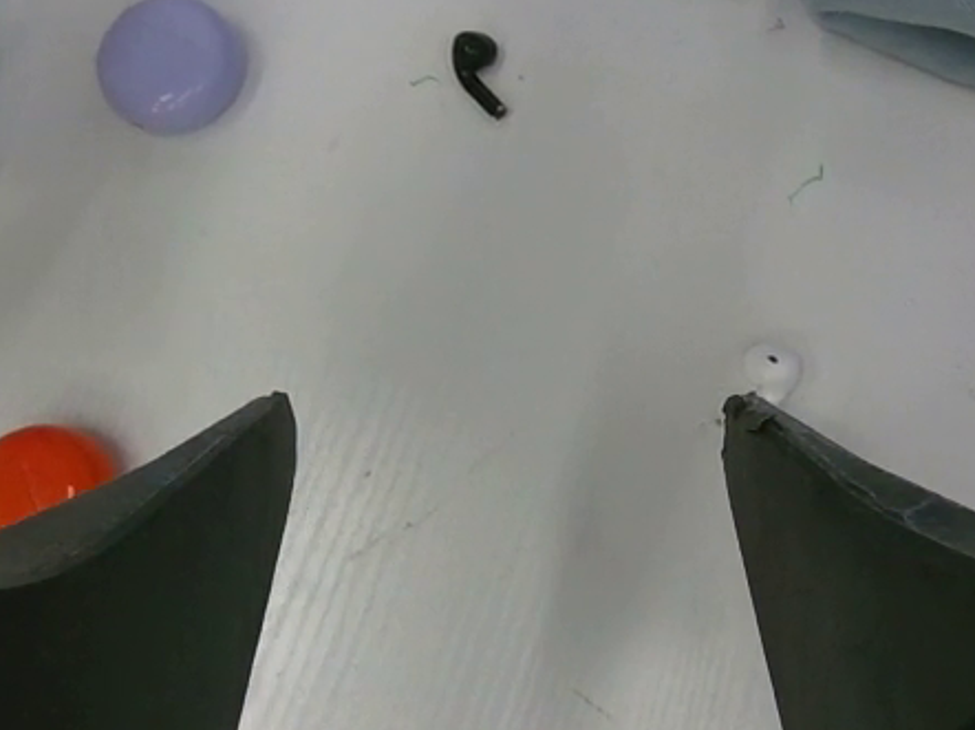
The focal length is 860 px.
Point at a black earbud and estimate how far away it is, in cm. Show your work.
Position in the image: (477, 49)
Endpoints: (472, 31), (483, 109)
Size in pixels = √((483 - 472)² + (109 - 31)²) = 79 px
Real size ≈ 2.8 cm
Distance from the camera = focal length × real size / size in pixels = 860 × 2.8 / 79 = 30.5 cm
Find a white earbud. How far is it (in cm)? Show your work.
Position in the image: (770, 367)
Endpoints: (744, 359), (797, 385)
Size in pixels = √((797 - 744)² + (385 - 359)²) = 59 px
Real size ≈ 1.8 cm
Distance from the camera = focal length × real size / size in pixels = 860 × 1.8 / 59 = 26.2 cm
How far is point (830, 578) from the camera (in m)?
0.100
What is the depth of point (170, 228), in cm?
29.4
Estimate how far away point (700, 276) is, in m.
0.278
